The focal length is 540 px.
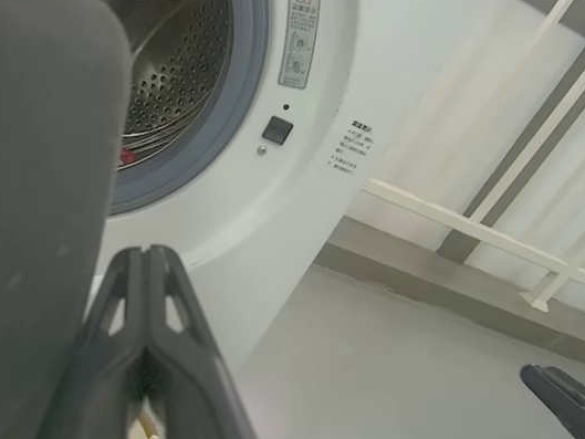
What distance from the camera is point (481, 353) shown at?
1508 mm

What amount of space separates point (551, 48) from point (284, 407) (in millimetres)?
1199

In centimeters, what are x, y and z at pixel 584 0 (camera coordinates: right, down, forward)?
(71.3, -54.9, 150.5)

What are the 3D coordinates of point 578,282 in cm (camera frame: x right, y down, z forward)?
(83.8, 18.4, 190.0)

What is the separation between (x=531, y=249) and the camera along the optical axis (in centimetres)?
180.8

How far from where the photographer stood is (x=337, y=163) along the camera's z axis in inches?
19.58

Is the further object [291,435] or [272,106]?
[291,435]

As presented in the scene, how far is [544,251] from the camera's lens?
72.99 inches

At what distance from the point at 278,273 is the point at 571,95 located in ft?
4.410

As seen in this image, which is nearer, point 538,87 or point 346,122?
point 346,122

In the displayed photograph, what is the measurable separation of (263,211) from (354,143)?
0.328ft

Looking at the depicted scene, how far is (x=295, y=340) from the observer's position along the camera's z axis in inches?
43.85

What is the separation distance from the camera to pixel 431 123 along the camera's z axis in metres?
1.595

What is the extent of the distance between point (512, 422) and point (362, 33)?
1.081m

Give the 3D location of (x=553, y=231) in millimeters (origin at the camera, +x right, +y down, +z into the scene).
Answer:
(746, 31, 1833)

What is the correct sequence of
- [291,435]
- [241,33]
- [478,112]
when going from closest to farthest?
[241,33]
[291,435]
[478,112]

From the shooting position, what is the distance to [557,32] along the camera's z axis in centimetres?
155.2

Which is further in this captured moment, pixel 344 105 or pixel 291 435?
pixel 291 435

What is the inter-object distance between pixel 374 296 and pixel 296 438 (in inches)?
25.09

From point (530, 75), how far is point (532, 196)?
0.358 meters

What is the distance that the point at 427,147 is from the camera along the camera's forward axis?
1641 millimetres

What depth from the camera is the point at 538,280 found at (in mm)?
1908

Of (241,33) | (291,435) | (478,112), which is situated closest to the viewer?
(241,33)
